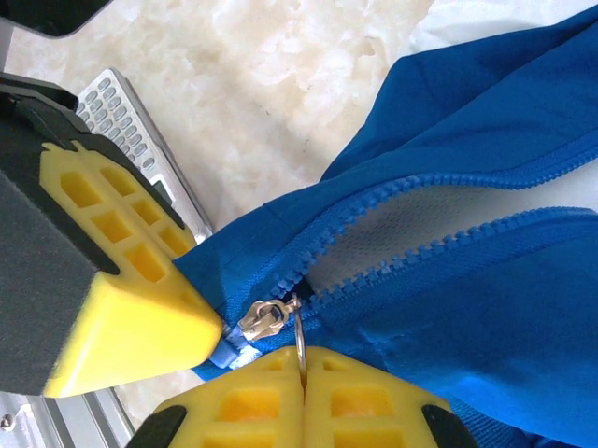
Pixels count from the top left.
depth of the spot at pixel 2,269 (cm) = 7.5
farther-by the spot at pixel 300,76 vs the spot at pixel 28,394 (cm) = 15.4
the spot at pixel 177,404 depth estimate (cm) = 6.4
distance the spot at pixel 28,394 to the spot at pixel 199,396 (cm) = 4.5
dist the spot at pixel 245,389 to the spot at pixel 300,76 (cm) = 20.9
